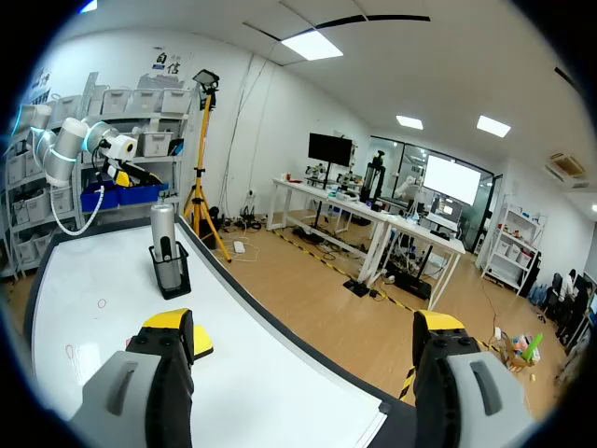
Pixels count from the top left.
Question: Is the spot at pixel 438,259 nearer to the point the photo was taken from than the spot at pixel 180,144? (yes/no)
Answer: no

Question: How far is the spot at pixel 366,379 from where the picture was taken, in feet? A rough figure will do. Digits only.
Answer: 3

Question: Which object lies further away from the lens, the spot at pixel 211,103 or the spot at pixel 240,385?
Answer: spot at pixel 211,103

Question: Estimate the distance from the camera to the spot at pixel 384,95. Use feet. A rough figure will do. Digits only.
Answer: 9

